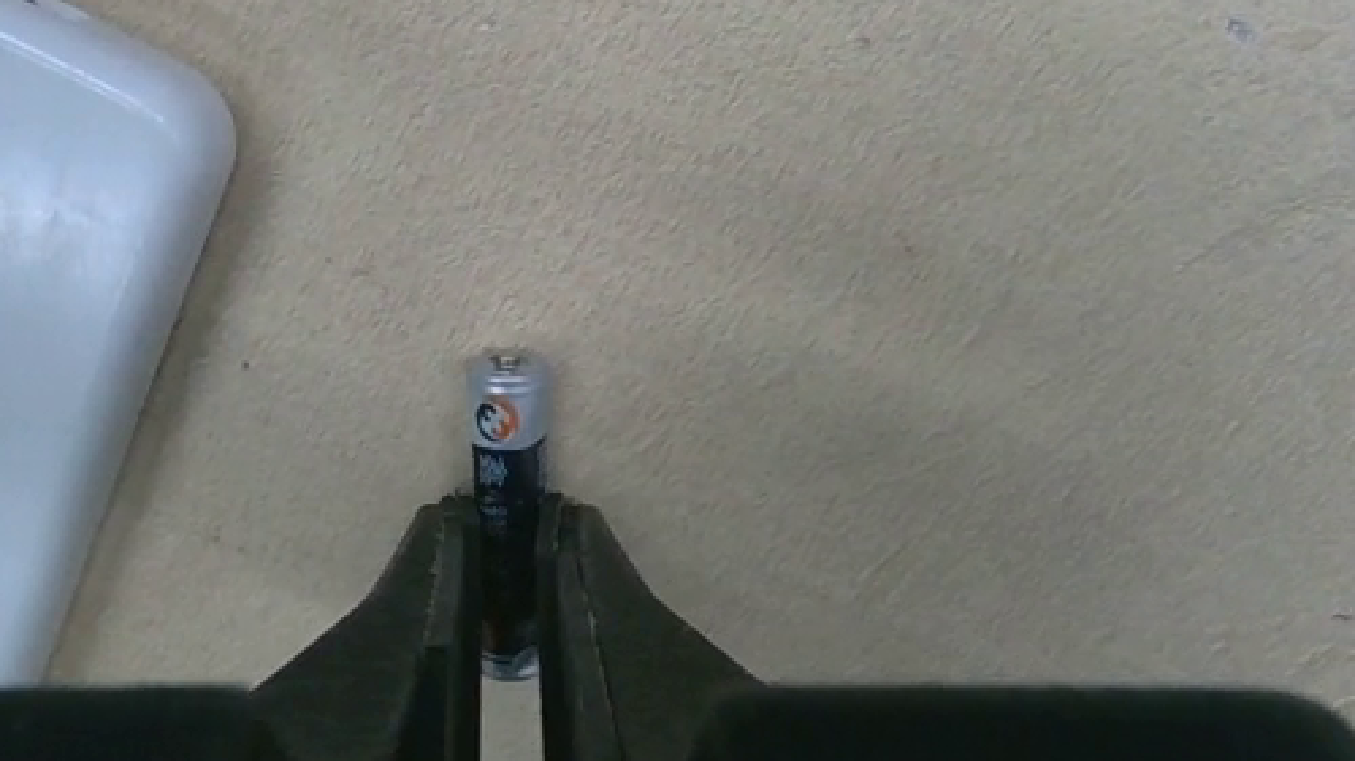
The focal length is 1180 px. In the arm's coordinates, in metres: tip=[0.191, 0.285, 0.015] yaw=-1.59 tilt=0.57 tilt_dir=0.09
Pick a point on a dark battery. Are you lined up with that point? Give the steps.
Dark battery: pixel (505, 369)
Going straight down, the gripper lands at: (519, 495)
Gap right in the image ≈ -0.001 m
Gap up in the image ≈ 0.017 m
Image right, in the arm's axes = (cos(yaw), sin(yaw)) = (cos(-1.59), sin(-1.59)) = (-0.019, -1.000)
Image up, in the arm's axes = (-sin(yaw), cos(yaw)) = (1.000, -0.019)
Move = gap right * image right + gap up * image up = -0.001 * (-0.019, -1.000) + 0.017 * (1.000, -0.019) = (0.017, 0.001) m
New position = tip + move = (0.191, 0.285) + (0.017, 0.001) = (0.208, 0.286) m
Distance to move = sqrt(0.017^2 + 0.001^2) = 0.017 m
Lined up (within 0.02 m)? 0.017 < 0.02, so yes
